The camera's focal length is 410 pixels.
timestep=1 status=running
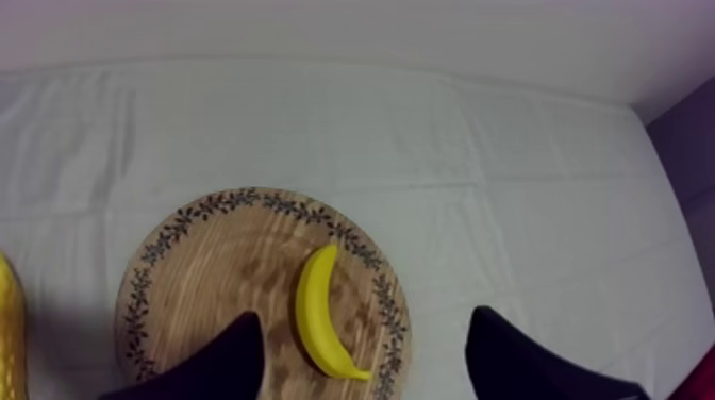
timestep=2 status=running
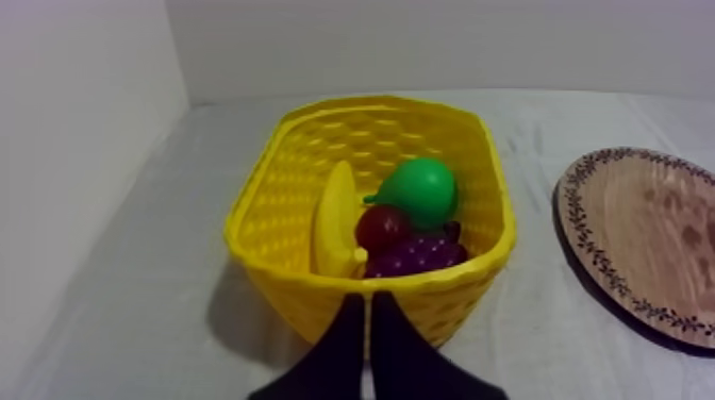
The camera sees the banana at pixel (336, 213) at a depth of 15.2 inches.
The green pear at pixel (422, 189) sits 14.2 inches from the camera.
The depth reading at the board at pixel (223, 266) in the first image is 17.6 inches.
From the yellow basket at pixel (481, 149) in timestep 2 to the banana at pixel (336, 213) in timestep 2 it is 5.7 inches.
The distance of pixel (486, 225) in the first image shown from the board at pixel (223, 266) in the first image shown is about 14.9 inches.
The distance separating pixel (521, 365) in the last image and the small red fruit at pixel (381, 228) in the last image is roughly 6.4 inches.
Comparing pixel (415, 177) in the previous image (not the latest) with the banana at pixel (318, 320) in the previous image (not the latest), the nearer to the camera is the banana at pixel (318, 320) in the previous image (not the latest).
